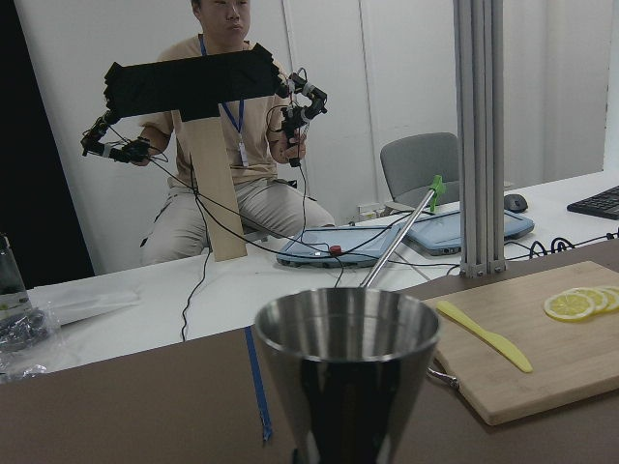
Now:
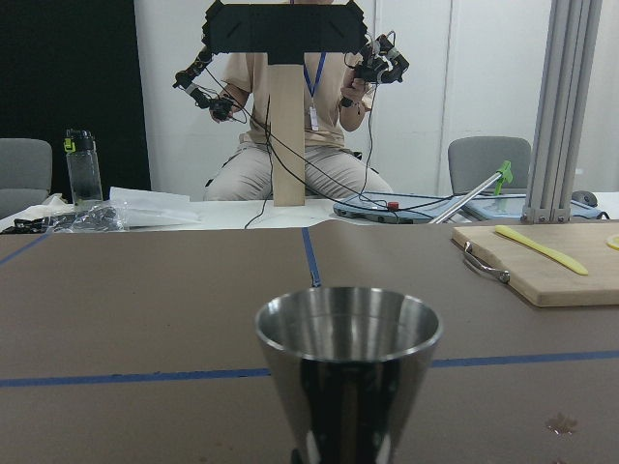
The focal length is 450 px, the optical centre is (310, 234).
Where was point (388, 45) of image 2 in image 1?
[301, 81]
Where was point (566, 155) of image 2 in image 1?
[492, 210]
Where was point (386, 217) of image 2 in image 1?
[330, 263]
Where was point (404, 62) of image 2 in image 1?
[322, 93]
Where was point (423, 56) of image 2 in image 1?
[340, 61]
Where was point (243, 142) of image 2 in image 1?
[172, 187]
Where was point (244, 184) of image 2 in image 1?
[180, 238]
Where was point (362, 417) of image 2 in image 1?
moved
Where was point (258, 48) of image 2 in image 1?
[168, 107]
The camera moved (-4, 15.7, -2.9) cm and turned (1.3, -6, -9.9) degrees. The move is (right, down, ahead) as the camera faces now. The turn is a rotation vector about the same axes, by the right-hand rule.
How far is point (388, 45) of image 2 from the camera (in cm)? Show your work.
Same point in image 1: (301, 81)
Lens distortion: small
Corrected for the turn = (301, 81) rotated by (-1.3, 6, 9.9) degrees = (373, 96)
Parallax in y = 96 - 45 = 51 px
Pixels from centre = 96 - 234 = -138 px
Depth = (focal length · move down - pixels from centre · move ahead) / parallax = (450 · 15.7 - (-138) · (-2.9)) / 51 = (7065 - 400.2) / 51 = 6664.8 / 51 = 130.7 cm
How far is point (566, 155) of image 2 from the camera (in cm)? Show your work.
Same point in image 1: (492, 210)
Lens distortion: small
Corrected for the turn = (492, 210) rotated by (-1.3, 6, 9.9) degrees = (550, 257)
Parallax in y = 257 - 155 = 102 px
Pixels from centre = 257 - 234 = 23 px
Depth = (focal length · move down - pixels from centre · move ahead) / parallax = (450 · 15.7 - 23 · (-2.9)) / 102 = (7065 - (-66.7)) / 102 = 7131.7 / 102 = 69.9 cm
